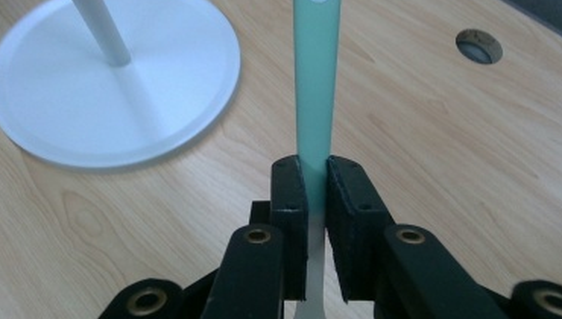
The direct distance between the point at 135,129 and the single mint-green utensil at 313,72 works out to 21.1 centimetres.
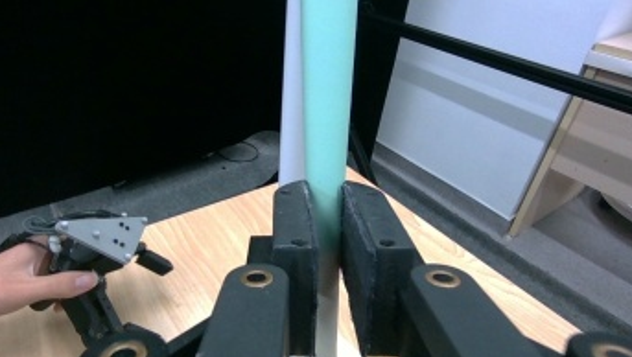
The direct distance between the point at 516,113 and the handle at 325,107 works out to 157.4 centimetres.
